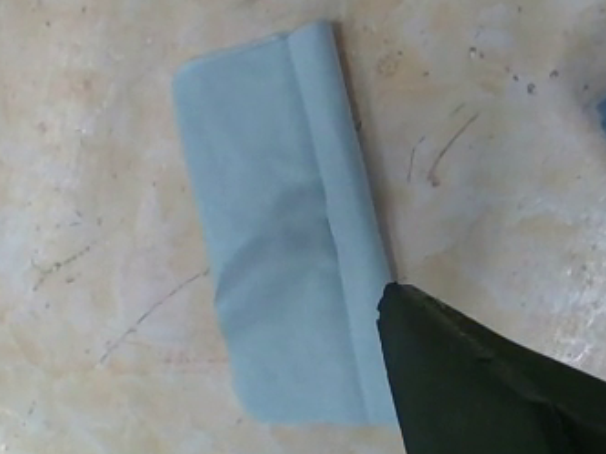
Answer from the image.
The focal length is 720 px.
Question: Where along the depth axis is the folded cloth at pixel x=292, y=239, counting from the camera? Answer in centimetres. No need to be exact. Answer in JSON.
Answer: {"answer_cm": 25}

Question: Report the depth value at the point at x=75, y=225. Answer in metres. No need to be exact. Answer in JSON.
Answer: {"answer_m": 0.27}

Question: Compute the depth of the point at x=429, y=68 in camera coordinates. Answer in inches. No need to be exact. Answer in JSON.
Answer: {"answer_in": 9}

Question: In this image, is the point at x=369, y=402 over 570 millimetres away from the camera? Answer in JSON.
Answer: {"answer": false}

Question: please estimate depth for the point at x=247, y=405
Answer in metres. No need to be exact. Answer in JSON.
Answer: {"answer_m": 0.27}

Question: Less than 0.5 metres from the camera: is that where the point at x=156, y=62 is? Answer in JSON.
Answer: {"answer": true}

